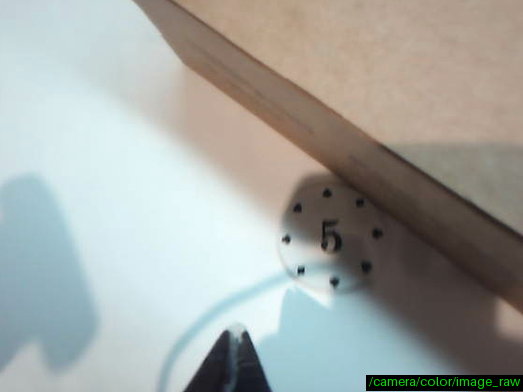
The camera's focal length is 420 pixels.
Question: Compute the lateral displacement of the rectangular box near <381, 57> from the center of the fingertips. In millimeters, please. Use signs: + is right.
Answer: +32

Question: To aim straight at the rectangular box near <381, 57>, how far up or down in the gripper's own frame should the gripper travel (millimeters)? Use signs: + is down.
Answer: -54

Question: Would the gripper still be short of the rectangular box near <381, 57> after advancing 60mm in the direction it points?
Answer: No

